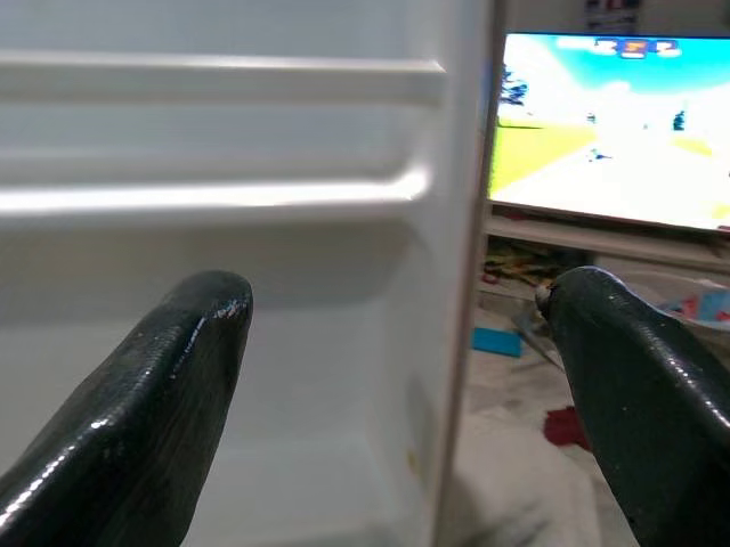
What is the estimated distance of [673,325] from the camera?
7.4 centimetres

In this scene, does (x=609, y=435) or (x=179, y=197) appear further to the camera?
(x=179, y=197)

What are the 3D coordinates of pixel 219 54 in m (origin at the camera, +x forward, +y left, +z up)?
(0.205, 0.065, 0.097)

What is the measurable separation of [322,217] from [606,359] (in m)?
0.14

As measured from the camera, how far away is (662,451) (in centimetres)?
6.6

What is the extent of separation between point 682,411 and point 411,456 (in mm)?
221

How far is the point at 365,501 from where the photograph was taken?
0.29 m

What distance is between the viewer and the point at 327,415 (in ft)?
1.01

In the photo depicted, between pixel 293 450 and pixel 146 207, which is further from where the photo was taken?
pixel 293 450

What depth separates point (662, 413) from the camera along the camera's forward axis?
0.217 feet

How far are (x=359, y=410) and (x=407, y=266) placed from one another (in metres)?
0.12

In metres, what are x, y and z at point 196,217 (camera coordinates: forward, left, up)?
(0.191, 0.070, 0.022)

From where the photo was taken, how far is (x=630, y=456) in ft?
0.24

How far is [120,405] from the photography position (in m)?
0.06

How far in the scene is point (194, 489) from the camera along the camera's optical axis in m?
0.07

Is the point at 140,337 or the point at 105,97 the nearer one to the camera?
the point at 140,337

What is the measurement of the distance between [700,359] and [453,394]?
167 mm

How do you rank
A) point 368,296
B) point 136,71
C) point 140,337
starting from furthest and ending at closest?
point 368,296 > point 136,71 > point 140,337

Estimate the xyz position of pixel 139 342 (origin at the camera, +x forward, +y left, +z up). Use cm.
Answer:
(6.6, 3.2, -1.0)

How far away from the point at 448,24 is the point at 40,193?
17.4 cm

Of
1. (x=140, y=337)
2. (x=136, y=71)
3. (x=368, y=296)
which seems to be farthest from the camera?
(x=368, y=296)

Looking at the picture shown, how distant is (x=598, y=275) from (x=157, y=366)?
0.08m

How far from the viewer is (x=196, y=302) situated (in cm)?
7.7
